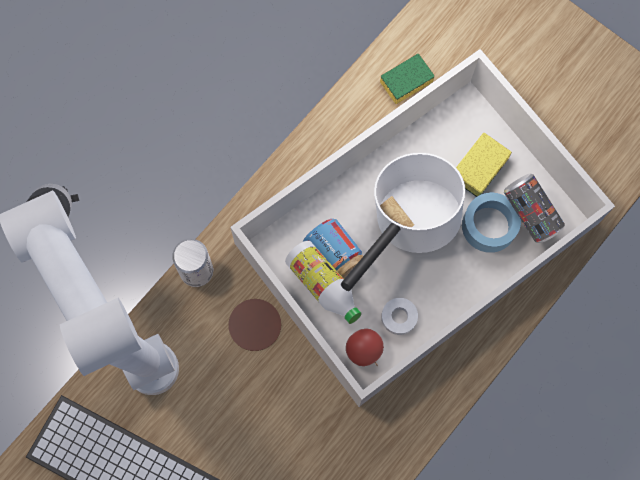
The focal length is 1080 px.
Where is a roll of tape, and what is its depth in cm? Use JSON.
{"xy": [477, 236], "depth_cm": 208.4}
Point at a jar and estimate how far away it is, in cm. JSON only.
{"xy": [335, 246], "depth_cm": 203.9}
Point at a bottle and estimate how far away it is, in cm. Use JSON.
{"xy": [322, 280], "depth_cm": 197.4}
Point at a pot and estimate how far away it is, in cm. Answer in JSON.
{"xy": [422, 202], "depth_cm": 213.1}
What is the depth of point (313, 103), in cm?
295.1
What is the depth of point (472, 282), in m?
2.11
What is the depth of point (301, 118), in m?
2.94
